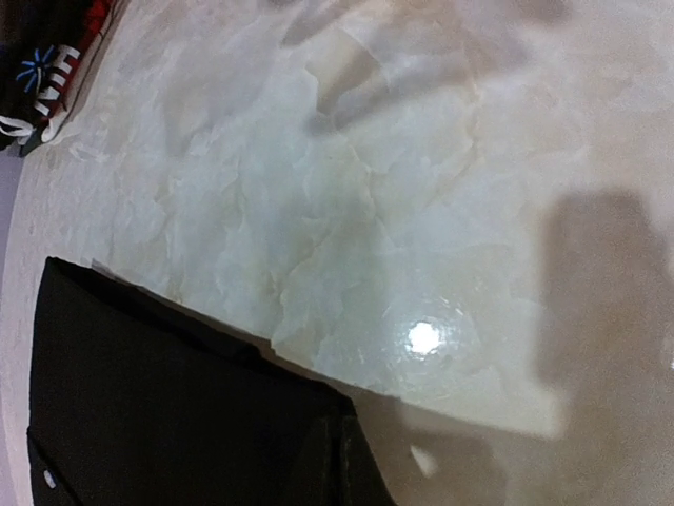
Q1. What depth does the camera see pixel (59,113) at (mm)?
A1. about 273 mm

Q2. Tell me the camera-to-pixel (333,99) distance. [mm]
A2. about 131 mm

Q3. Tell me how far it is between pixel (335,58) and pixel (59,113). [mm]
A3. about 317 mm

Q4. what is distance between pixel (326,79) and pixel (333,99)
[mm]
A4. about 11 mm

